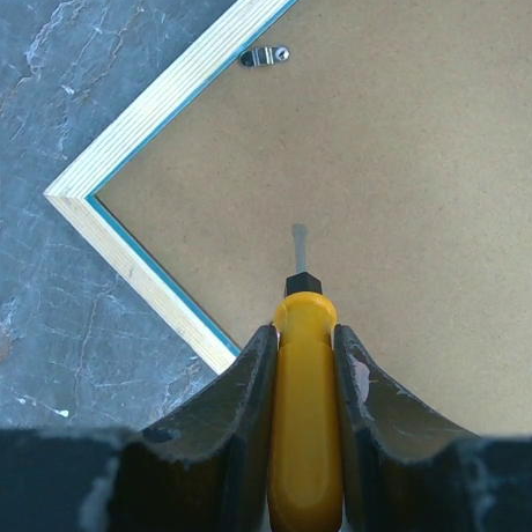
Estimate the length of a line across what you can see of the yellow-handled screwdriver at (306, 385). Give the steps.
Actual size ~ 1.1 cm
Opposite edges: (275, 385), (334, 385)
Size in the image = 334 - 275 = 59 px
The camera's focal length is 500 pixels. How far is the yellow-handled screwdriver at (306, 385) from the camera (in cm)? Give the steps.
Distance from the camera = focal length * actual size / size in the image = 500 * 1.1 / 59 = 9.3 cm
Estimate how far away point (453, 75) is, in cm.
23.5
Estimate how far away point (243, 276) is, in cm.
25.9
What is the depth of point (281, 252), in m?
0.256
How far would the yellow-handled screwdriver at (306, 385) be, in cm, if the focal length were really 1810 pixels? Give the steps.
Distance from the camera = focal length * actual size / size in the image = 1810 * 1.1 / 59 = 33.7 cm
